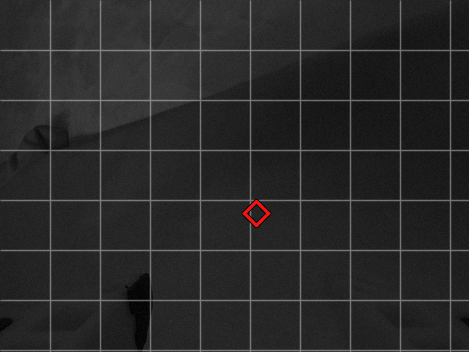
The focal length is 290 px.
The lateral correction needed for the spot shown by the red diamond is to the right.
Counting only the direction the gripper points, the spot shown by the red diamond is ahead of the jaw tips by 88 millimetres.
